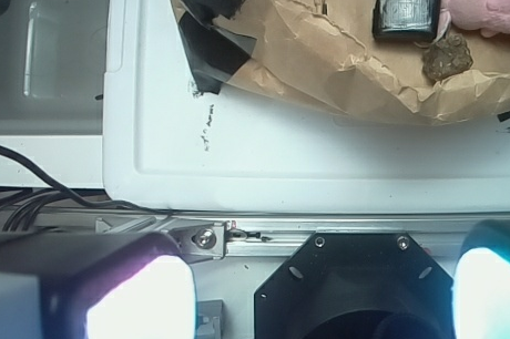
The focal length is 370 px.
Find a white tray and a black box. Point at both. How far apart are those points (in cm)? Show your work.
White tray: at (306, 155), depth ≈ 29.2 cm
Black box: at (405, 8), depth ≈ 26.8 cm
Difference across the image ≈ 13.2 cm
Depth difference = 29.2 − 26.8 = 2.4 cm
Total distance = √(difference across the image² + depth difference²) = √(13.2² + 2.4²) = 13.4 cm
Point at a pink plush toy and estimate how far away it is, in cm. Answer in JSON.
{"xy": [499, 2], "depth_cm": 25.2}
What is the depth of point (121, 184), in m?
0.30
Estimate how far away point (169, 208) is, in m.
0.30
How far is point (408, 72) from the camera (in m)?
0.29
